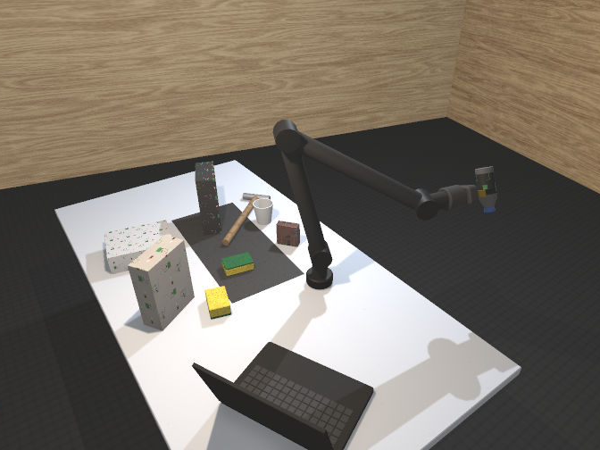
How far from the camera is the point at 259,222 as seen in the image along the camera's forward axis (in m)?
1.68

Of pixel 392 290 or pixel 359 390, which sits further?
pixel 392 290

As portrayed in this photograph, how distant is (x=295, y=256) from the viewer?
1514 mm

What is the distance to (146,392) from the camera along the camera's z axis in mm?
1076

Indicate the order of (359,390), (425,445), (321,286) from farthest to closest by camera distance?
(321,286) → (359,390) → (425,445)

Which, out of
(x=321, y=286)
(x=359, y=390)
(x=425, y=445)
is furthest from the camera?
(x=321, y=286)

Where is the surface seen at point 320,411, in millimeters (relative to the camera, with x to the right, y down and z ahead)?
(47, 418, 1008)

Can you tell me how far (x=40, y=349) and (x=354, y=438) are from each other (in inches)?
72.87

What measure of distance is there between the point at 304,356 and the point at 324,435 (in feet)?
1.19

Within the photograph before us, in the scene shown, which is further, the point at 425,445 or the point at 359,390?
the point at 359,390

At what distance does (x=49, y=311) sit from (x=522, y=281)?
8.601 ft

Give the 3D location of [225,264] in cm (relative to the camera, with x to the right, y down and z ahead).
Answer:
(-23.5, 12.6, 143.2)

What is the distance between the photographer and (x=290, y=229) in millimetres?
1528

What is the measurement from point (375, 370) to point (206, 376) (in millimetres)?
431

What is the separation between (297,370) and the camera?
43.50 inches

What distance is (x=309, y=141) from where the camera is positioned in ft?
3.68

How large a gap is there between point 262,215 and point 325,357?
2.150 feet

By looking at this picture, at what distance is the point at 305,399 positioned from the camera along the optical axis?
103.3cm

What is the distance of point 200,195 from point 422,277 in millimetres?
1558

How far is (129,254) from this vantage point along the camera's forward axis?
1438 mm

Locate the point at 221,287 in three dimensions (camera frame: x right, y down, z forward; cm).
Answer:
(-22.8, 18.5, 132.9)

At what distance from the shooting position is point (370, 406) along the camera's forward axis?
1028 mm
